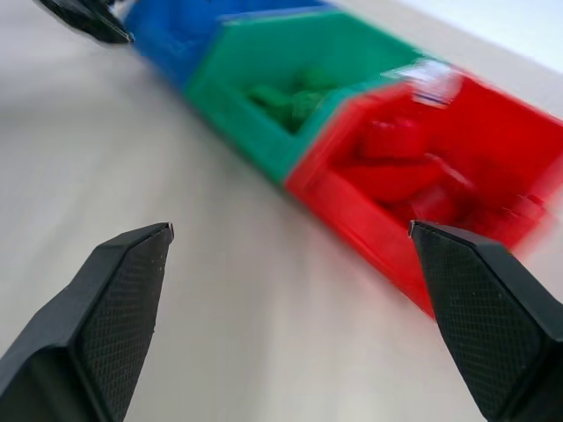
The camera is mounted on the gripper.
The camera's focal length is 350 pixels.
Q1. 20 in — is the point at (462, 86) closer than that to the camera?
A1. Yes.

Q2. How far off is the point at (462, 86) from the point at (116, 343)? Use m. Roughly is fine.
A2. 0.30

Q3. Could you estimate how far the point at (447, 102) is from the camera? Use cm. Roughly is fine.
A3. 28

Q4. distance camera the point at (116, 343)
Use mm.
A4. 66

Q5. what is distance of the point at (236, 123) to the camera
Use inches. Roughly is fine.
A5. 10

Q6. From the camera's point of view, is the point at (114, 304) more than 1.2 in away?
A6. Yes.

